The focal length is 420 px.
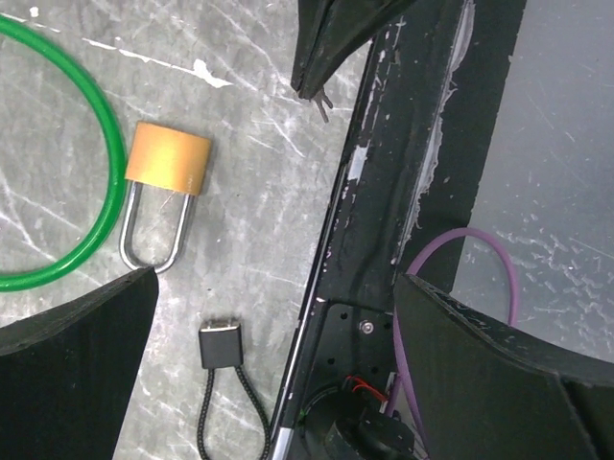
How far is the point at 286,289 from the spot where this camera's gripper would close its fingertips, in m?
0.203

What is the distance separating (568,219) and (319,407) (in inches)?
11.28

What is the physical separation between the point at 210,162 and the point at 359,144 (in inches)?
4.91

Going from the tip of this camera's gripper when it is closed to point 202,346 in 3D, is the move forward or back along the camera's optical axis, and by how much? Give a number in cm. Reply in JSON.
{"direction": "forward", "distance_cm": 17.2}

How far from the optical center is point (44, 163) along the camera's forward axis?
30.6 cm

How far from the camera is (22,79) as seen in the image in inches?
11.80

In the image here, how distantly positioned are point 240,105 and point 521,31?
10.18 inches

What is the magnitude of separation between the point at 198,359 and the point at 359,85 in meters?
0.265

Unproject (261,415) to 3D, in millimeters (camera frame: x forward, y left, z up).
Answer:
(343, 38, -155)

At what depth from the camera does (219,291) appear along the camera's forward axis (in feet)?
1.109

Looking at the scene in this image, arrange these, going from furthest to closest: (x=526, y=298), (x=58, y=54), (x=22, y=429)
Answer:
1. (x=526, y=298)
2. (x=58, y=54)
3. (x=22, y=429)

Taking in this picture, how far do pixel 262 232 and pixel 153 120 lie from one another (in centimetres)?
12.3

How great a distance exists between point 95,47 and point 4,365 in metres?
0.309

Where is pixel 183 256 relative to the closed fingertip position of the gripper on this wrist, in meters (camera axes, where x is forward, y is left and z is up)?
(0.182, 0.088, -0.003)

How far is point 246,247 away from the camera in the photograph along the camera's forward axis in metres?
0.340

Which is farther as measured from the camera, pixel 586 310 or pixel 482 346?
pixel 586 310

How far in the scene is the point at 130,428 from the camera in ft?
1.084

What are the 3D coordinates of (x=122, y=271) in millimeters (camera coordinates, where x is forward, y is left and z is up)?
(322, 146, -33)

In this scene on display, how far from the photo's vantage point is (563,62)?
0.383 meters

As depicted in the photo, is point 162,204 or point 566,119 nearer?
point 162,204

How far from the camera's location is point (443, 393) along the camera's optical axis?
103mm

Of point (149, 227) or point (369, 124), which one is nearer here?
point (149, 227)

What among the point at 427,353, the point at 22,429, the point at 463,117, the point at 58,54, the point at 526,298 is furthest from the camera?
the point at 526,298

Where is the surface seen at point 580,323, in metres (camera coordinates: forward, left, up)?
(0.403, -0.263, -0.090)

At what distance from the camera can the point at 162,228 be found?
1.070ft

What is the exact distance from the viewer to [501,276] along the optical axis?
382 millimetres

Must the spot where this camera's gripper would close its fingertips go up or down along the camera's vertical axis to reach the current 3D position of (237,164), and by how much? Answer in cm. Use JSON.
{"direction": "up", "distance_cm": 7.2}
